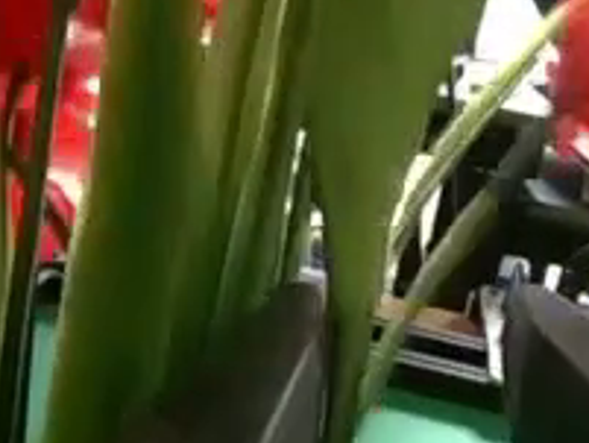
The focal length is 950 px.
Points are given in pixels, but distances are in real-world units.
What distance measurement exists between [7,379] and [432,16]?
2.63 inches

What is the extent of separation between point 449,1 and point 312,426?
0.172 feet

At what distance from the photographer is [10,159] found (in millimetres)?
116

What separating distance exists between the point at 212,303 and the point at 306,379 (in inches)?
1.07

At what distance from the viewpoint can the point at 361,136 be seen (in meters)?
0.11

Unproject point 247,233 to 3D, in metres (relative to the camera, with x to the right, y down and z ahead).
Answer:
(-0.005, 0.001, 0.109)

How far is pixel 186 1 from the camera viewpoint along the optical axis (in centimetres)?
9.8

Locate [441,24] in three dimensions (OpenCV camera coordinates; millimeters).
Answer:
(17, -23, 109)

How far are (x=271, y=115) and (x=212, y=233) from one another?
15mm

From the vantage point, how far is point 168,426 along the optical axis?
71 millimetres

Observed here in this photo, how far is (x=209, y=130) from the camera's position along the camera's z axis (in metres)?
0.10

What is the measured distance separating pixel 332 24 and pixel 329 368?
3.9 centimetres

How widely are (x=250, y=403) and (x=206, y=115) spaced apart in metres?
0.04

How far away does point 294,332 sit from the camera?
0.09 meters

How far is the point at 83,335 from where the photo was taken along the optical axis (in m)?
0.10

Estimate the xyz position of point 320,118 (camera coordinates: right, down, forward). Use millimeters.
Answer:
(3, -12, 110)

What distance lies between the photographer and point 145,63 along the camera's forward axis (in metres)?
0.10

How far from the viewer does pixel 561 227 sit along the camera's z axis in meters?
0.59
